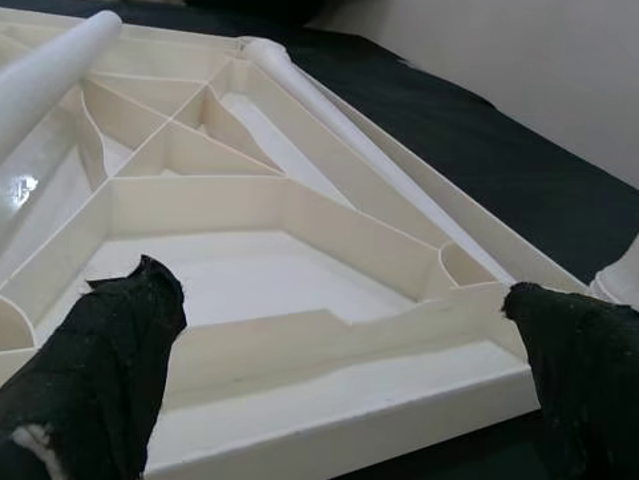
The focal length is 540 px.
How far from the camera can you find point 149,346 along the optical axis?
3.27 inches

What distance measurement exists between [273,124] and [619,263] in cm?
27.4

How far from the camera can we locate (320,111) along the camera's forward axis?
41.2 cm

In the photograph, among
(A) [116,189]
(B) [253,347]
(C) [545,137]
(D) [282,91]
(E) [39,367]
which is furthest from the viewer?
(C) [545,137]

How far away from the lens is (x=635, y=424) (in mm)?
68

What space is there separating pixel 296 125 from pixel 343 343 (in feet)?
0.804

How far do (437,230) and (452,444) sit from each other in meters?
0.116

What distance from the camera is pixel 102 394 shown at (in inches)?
2.69

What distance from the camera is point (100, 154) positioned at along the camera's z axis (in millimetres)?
288

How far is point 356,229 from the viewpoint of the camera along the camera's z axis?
281 mm

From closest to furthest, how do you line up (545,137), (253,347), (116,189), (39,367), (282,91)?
(39,367) < (253,347) < (116,189) < (282,91) < (545,137)

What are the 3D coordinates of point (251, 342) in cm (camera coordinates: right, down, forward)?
(-2.3, 3.5, 18.6)

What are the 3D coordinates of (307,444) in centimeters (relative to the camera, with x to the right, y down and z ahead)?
(-0.3, 5.9, 15.7)

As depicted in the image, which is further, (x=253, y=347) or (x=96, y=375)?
(x=253, y=347)

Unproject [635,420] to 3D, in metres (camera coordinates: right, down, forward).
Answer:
(0.039, 0.023, 0.068)

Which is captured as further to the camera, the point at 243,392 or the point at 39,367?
the point at 243,392

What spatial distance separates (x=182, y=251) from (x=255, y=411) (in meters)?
0.101

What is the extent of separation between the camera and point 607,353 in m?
0.075

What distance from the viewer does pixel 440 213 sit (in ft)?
1.001

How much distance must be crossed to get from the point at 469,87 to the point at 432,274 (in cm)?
62.7

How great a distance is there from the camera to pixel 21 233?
236 millimetres

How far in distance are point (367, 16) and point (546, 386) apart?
974 millimetres

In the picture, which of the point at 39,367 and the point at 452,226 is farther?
the point at 452,226
